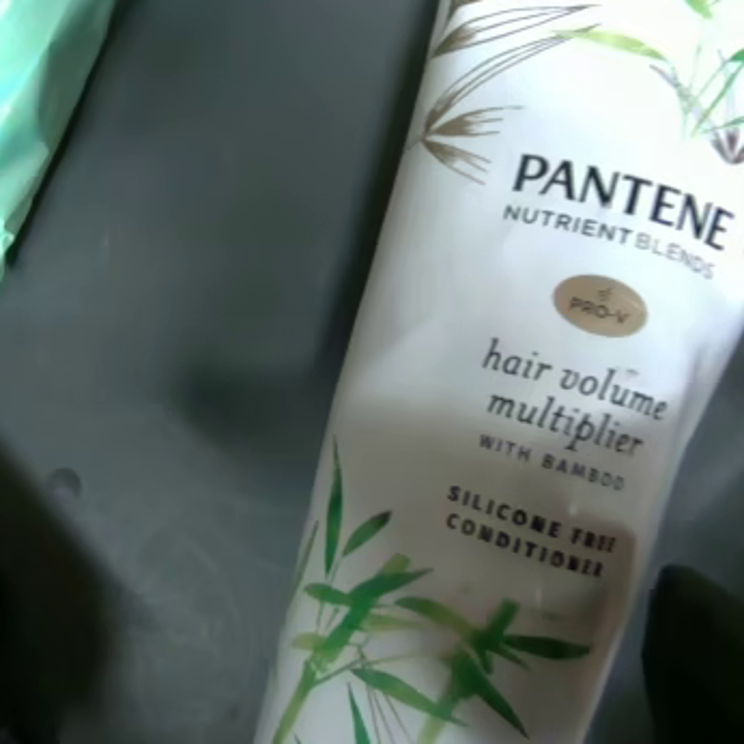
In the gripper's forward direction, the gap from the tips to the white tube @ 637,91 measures 1.5 inches.
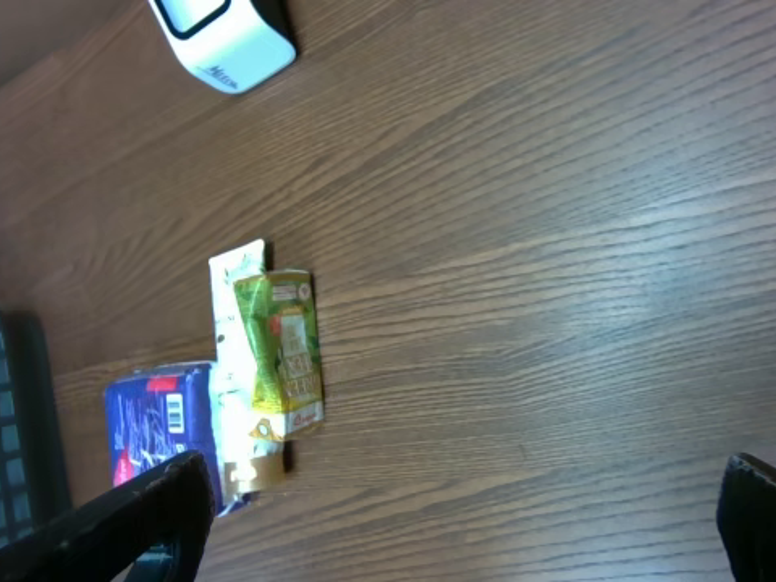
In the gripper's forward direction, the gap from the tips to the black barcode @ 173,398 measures 11.6 inches.
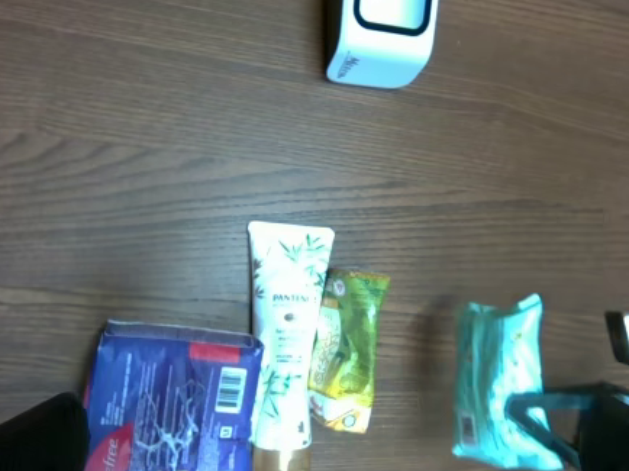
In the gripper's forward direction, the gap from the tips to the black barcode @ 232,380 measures 8.0 inches.
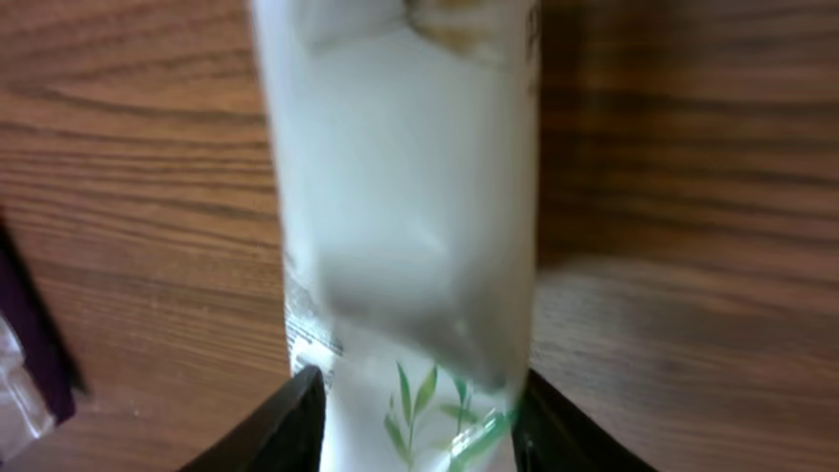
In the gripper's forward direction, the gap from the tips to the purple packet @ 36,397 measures 3.0 inches.
